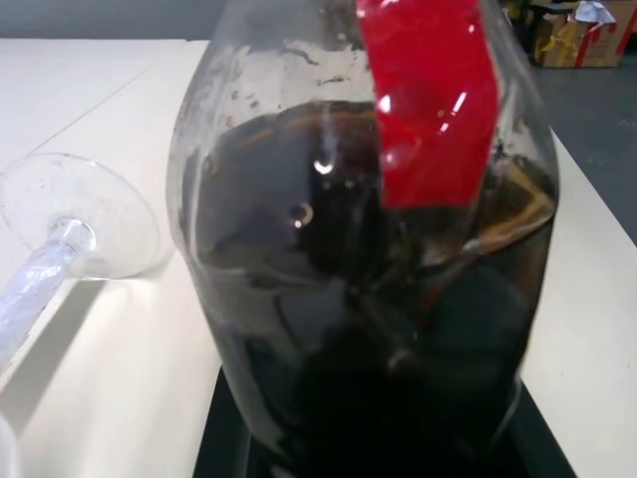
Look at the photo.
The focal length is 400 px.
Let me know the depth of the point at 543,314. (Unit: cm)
Estimated at 18.3 cm.
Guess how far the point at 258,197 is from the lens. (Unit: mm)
It's roughly 155 mm from the lens.
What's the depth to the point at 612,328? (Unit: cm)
I'd estimate 18.0 cm.
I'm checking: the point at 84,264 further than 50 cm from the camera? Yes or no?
No
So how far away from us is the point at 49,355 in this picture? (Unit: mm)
It's about 180 mm away.
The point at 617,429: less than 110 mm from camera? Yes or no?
No
